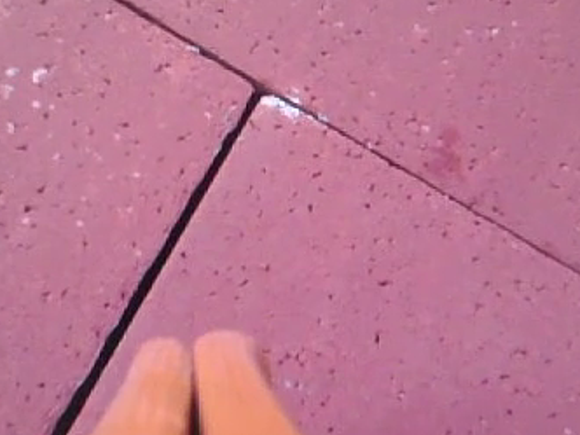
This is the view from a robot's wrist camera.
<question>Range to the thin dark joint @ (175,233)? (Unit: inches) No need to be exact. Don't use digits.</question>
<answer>nine inches</answer>
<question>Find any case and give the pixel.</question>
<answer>can't see any case</answer>
